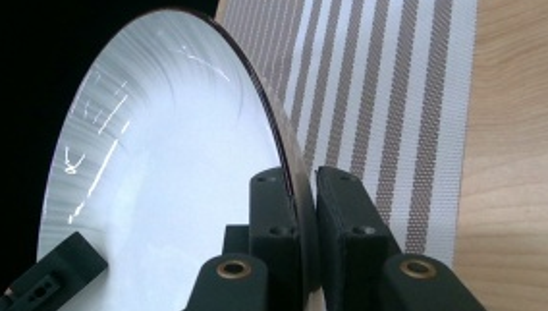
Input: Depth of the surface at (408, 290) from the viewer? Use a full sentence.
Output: The camera sees the surface at (408, 290) at a depth of 63 millimeters.
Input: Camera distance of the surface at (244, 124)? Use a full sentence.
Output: The distance between the camera and the surface at (244, 124) comes out to 150 millimeters.
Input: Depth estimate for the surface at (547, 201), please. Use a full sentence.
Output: From where the picture was taken, the surface at (547, 201) is about 170 millimeters away.
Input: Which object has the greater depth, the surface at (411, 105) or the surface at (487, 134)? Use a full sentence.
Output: Depth comparison of the surface at (411, 105) and the surface at (487, 134): the farther is the surface at (411, 105).
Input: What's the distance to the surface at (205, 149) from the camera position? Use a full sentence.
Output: From the viewpoint of this photo, the surface at (205, 149) is 168 millimeters away.
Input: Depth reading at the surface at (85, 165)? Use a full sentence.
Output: Seen from the camera, the surface at (85, 165) lies at a depth of 204 millimeters.
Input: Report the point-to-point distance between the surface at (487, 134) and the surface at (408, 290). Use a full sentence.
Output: The surface at (487, 134) and the surface at (408, 290) sit about 160 millimeters from each other.
